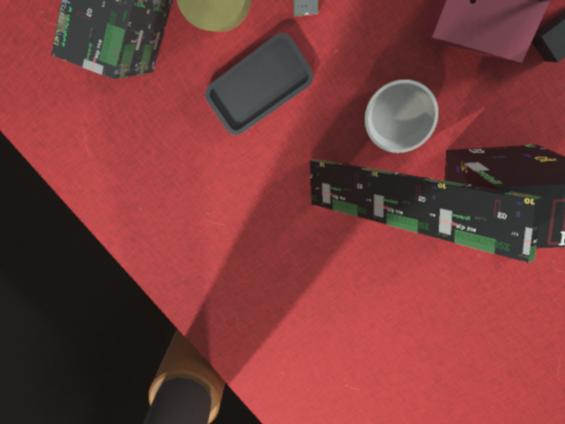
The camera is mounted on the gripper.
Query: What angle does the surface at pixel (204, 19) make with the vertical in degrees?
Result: 90°
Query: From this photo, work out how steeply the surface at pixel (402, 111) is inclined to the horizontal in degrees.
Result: 0°
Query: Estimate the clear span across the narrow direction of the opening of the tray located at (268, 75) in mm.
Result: 48 mm
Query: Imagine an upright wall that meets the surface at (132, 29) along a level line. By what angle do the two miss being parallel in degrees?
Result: 0°
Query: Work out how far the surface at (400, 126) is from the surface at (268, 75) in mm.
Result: 139 mm
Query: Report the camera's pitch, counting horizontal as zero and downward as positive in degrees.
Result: 73°
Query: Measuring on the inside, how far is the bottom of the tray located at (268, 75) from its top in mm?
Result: 8 mm
